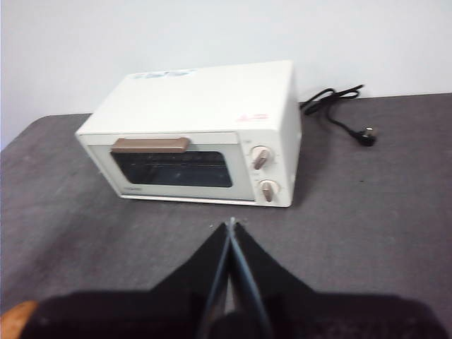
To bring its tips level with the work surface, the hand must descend 36.8 cm.
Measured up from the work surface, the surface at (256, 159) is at 14.8 cm.
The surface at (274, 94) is 20.4 cm above the work surface.
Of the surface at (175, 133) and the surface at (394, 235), the surface at (175, 133) is higher.
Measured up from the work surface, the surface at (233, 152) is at 15.6 cm.
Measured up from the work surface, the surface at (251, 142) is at 17.9 cm.
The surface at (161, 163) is 12.1 cm above the work surface.
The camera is 47.7 cm above the work surface.
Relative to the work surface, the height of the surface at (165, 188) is 5.5 cm.
